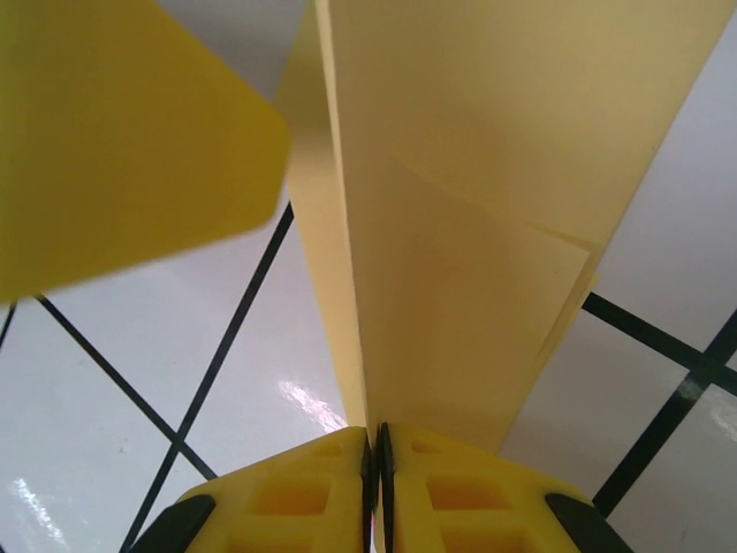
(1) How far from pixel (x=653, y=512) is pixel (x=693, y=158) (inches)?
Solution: It comes to 2.7 in.
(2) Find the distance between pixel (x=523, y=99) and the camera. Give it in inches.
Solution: It's about 3.8 in away.
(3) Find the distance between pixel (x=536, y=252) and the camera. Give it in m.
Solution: About 0.097 m.
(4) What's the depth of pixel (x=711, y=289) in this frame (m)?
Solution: Maybe 0.085 m.
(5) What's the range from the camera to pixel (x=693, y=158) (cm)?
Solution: Estimated at 8.7 cm.
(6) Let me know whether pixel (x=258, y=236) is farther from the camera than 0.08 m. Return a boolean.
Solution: true
